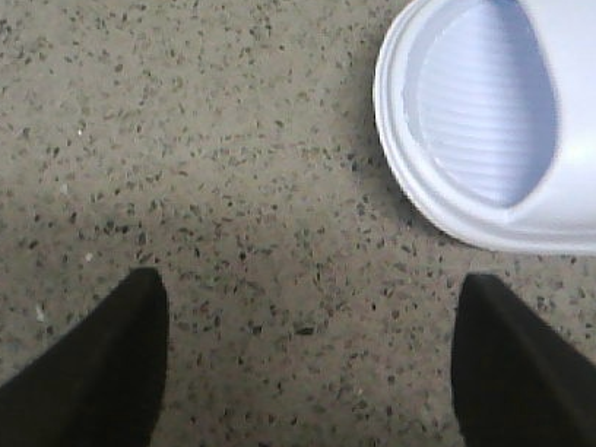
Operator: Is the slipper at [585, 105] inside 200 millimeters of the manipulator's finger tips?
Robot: Yes
